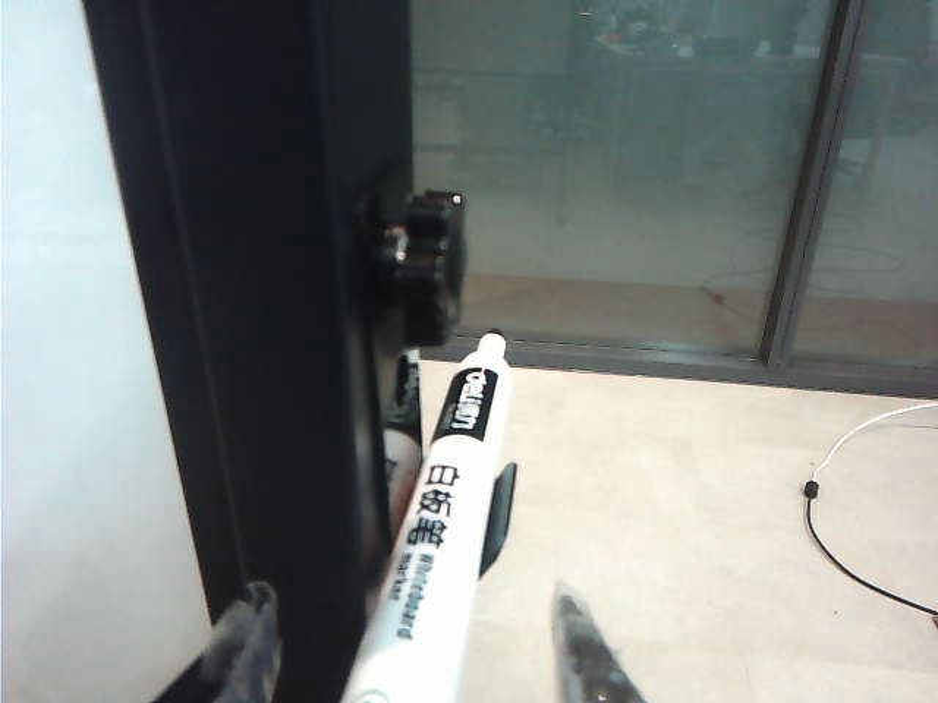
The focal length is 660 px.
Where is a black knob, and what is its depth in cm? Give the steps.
Position in the image: (431, 257)
Edge pixels: (421, 344), (437, 192)
Size in pixels = sqrt((437 - 421)^2 + (344 - 192)^2) = 153 px
Actual size ≈ 2.1 cm
Distance = focal length * actual size / size in pixels = 660 * 2.1 / 153 = 9.1 cm
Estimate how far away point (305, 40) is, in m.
0.067
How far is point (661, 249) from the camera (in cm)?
175.3
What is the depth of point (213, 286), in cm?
8.1
